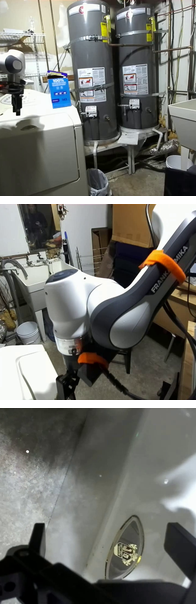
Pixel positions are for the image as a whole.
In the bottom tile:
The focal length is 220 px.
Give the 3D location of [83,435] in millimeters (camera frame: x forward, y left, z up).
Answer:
(1049, 67, 329)

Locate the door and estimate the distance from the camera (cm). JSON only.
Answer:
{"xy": [161, 495], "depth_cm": 28.6}

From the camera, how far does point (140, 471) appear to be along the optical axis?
0.301 m

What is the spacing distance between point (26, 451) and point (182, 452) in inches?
37.39

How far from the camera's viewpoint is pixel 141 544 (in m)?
0.289

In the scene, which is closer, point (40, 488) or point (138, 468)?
point (138, 468)

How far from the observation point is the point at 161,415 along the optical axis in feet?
0.954

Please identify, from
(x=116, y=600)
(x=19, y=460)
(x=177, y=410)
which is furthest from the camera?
(x=19, y=460)

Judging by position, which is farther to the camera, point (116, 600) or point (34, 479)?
point (34, 479)

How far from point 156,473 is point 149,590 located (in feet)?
0.706

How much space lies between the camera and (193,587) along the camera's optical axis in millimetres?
90

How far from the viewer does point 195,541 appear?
13.9cm

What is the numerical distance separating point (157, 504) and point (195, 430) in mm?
93

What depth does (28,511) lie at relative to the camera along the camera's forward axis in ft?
3.769

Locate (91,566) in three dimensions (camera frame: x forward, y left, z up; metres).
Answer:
(0.335, 0.010, -0.090)

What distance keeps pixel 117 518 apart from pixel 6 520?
968 mm

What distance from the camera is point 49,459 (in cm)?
112.2

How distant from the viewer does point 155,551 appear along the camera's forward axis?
0.279 metres
